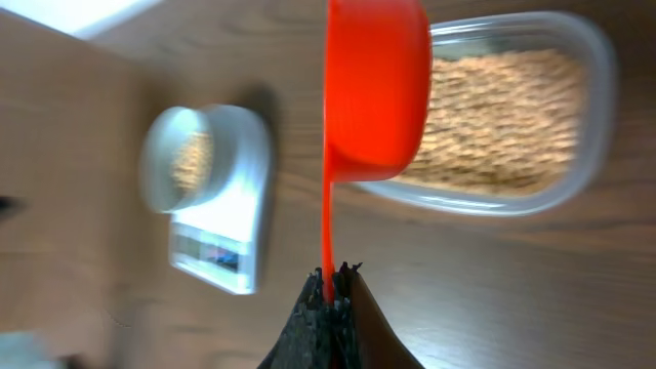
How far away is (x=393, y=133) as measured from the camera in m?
0.090

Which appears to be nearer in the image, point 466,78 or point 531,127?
point 531,127

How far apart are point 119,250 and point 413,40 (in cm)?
67.8

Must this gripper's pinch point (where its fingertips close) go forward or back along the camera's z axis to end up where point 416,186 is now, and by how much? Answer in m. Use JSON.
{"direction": "forward", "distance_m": 0.148}

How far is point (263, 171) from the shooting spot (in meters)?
0.384

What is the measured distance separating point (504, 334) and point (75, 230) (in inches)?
33.98

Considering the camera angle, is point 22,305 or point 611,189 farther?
point 22,305

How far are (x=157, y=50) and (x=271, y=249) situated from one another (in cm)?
47.1

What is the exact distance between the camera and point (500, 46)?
0.212 metres

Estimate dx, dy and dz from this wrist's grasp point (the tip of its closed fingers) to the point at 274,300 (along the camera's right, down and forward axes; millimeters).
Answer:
(-57, 99, 280)

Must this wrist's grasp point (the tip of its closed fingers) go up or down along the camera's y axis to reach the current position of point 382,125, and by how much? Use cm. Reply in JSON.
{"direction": "up", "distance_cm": 5.0}

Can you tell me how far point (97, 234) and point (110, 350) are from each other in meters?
0.228

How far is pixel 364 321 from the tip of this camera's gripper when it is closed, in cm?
3.1

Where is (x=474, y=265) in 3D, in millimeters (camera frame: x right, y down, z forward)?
(117, 65, 259)

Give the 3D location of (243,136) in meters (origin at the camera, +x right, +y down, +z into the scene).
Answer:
(-0.093, -0.052, 0.380)

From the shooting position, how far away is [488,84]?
224 mm

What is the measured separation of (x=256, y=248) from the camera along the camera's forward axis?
15.21 inches

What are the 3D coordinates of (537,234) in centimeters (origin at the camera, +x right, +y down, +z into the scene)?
(15.3, 3.7, 23.7)

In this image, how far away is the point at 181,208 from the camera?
35.3 cm

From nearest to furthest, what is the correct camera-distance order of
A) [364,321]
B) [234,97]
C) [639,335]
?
[364,321] < [639,335] < [234,97]

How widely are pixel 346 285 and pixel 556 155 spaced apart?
175 millimetres

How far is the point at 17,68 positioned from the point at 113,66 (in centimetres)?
34.8

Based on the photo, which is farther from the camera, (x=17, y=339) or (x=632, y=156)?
(x=17, y=339)

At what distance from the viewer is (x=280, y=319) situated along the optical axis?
0.367 meters

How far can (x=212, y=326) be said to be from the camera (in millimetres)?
431

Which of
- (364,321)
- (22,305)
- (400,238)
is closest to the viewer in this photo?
(364,321)

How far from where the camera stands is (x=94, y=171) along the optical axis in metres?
0.721
